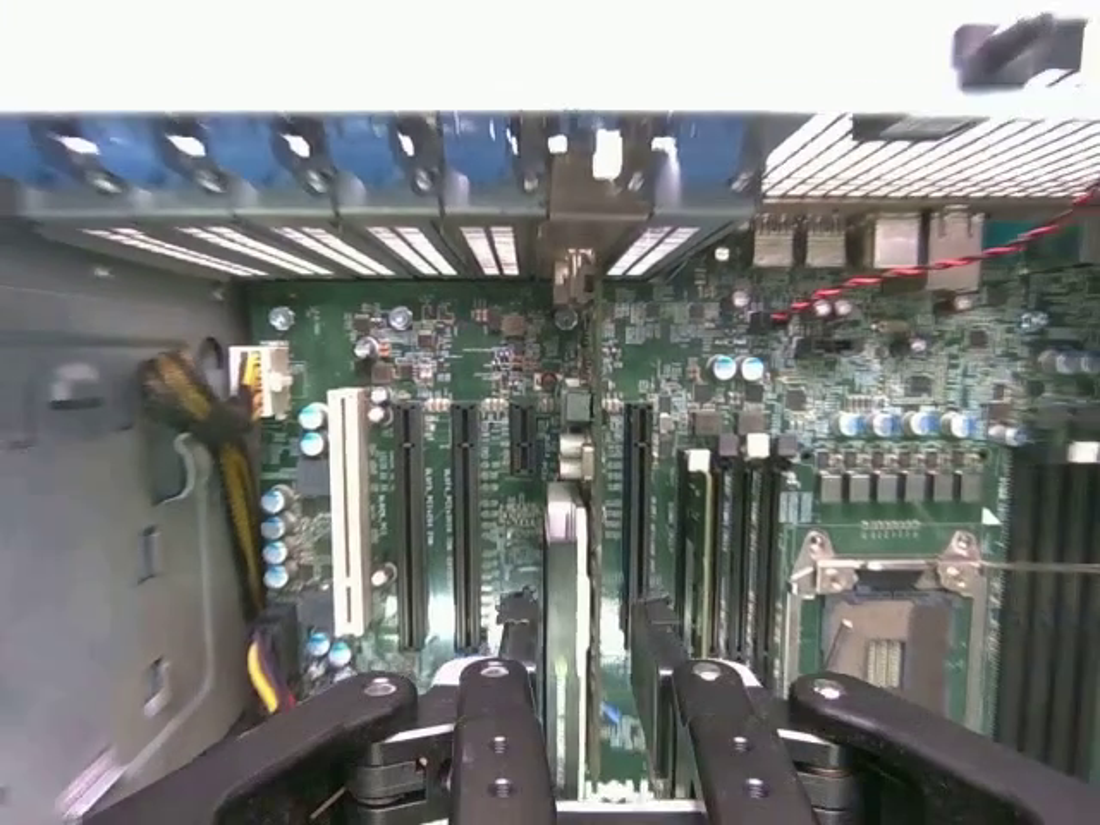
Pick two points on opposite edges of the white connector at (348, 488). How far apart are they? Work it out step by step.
Real size: about 8.6 cm
Opposite edges: (346, 389), (352, 634)
Size in pixels = sqrt((352 - 346)^2 + (634 - 389)^2) = 245 px
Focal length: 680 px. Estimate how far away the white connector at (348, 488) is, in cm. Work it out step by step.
Distance from the camera = focal length * real size / size in pixels = 680 * 8.6 / 245 = 23.9 cm
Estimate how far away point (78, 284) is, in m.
0.16
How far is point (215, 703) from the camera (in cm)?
22.0
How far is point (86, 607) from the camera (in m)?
0.16
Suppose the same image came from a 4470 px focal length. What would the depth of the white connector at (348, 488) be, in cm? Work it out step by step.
Distance from the camera = focal length * real size / size in pixels = 4470 * 8.6 / 245 = 156.9 cm
